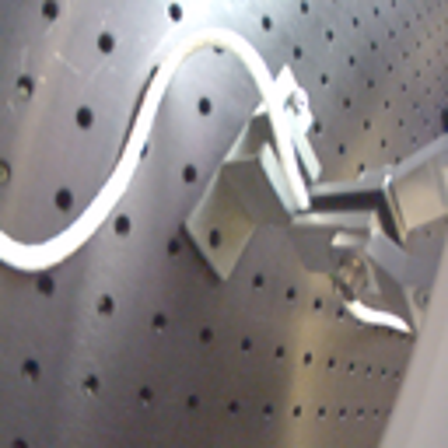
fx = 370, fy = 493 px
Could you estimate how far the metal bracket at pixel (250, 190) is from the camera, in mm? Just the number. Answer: 161
